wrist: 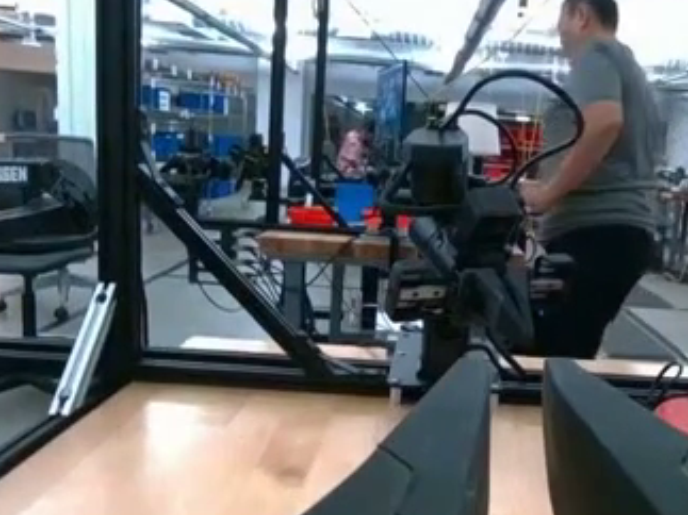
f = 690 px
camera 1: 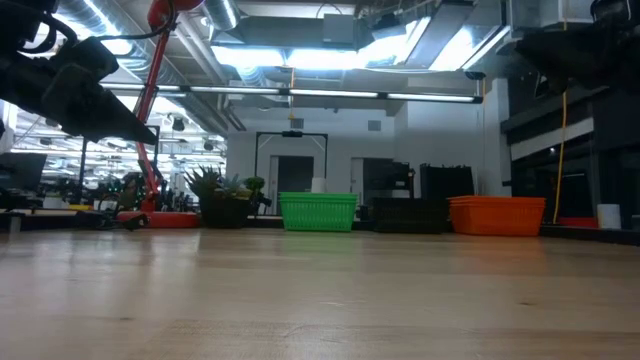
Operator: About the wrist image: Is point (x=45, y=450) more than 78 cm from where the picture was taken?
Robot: No.
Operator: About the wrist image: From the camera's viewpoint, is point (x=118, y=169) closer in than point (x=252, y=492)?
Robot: No.
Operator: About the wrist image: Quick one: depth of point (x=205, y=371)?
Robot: 79.0 cm.
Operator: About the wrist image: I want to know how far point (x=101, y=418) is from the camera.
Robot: 69.5 cm.
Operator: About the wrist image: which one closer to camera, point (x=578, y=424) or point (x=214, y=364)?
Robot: Point (x=578, y=424).
